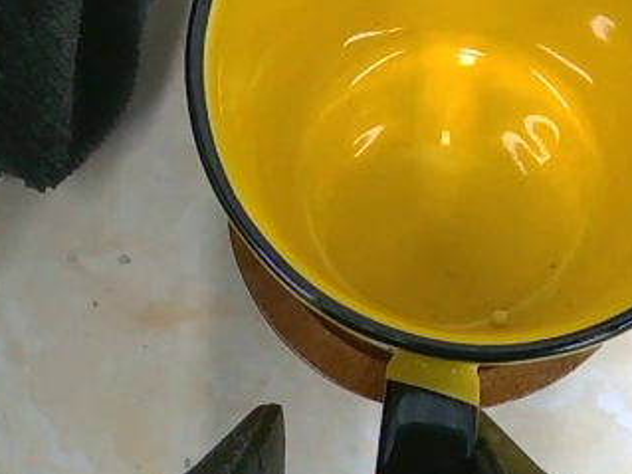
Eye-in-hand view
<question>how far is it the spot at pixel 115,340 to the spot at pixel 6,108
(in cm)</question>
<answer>The spot at pixel 115,340 and the spot at pixel 6,108 sit about 7.1 centimetres from each other.</answer>
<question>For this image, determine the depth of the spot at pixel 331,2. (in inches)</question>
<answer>The distance between the lens and the spot at pixel 331,2 is 6.0 inches.</answer>
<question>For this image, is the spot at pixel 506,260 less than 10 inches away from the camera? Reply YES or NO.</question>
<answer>YES.</answer>
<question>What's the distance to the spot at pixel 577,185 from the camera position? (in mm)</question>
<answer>From the viewpoint of this photo, the spot at pixel 577,185 is 177 millimetres away.</answer>
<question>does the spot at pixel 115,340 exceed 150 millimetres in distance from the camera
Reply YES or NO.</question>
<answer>YES.</answer>
